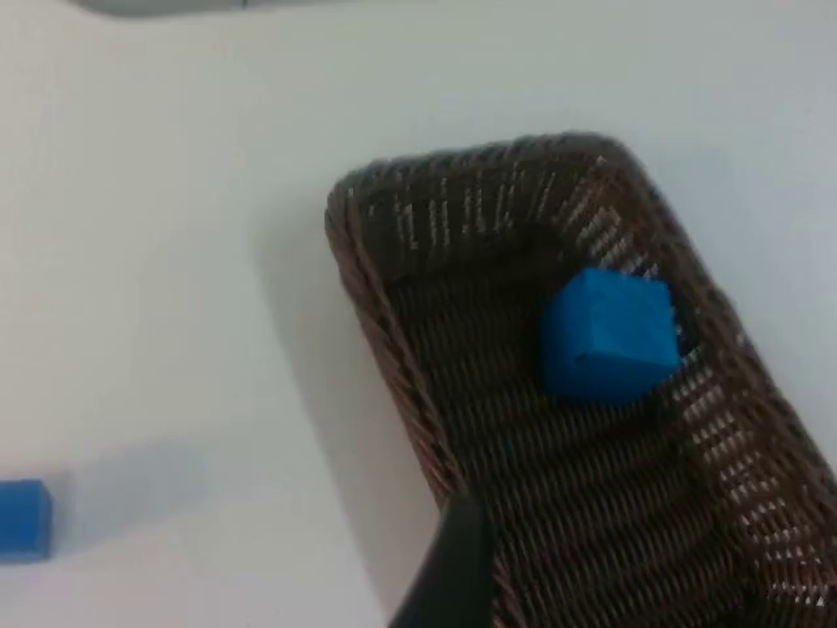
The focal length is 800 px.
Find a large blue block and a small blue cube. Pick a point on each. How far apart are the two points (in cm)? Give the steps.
Large blue block: pixel (608, 334), depth ≈ 39.5 cm
Small blue cube: pixel (24, 520), depth ≈ 32.3 cm
Difference in the image plane ≈ 26.1 cm
Depth difference = 39.5 − 32.3 = 7.2 cm
Straight-line distance = √(difference in the image plane² + depth difference²) = √(26.1² + 7.2²) = 27.1 cm
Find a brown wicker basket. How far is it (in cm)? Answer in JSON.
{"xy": [394, 340], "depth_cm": 35.6}
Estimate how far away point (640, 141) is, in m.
0.571
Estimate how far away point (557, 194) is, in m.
0.468
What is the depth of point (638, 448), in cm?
43.6
